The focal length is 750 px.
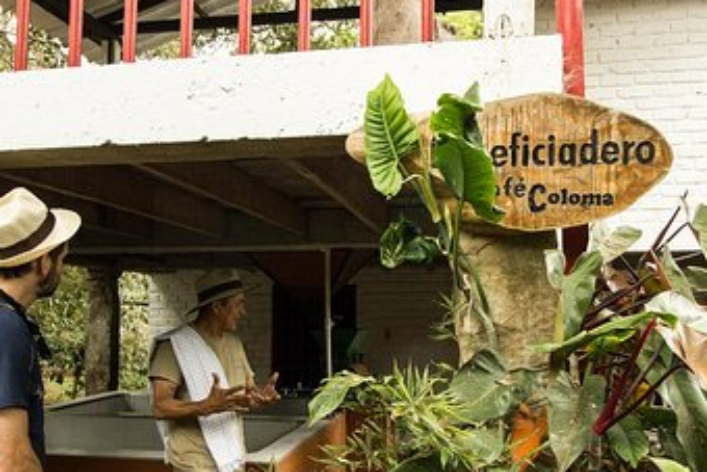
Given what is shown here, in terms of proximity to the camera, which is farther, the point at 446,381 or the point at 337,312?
the point at 337,312

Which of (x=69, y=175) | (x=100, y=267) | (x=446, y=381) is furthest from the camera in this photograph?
(x=100, y=267)

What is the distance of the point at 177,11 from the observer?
7523 mm

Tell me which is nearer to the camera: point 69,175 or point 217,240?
point 69,175

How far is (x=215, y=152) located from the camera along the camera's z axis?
280cm

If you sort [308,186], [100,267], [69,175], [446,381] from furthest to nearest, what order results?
[100,267] > [308,186] > [69,175] > [446,381]

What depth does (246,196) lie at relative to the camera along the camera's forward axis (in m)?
4.33

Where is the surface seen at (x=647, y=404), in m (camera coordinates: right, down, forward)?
(0.69, 0.40, 1.74)

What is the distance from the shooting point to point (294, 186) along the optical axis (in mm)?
4862

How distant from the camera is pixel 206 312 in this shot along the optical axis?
3.72m

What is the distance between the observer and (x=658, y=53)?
6.18m

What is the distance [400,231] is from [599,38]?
4.93 meters

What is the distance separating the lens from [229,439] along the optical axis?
3495 mm

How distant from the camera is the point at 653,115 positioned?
618cm

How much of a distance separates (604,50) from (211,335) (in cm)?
419

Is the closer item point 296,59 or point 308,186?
point 296,59

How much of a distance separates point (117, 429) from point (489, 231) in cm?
458

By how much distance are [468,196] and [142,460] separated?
315cm

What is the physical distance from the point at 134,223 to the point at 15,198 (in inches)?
142

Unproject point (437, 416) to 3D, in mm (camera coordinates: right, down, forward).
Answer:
(184, 396, 1612)

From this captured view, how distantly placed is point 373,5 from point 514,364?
139 centimetres

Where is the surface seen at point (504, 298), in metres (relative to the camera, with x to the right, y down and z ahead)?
(0.38, 0.16, 1.89)

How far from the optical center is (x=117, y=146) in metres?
2.76
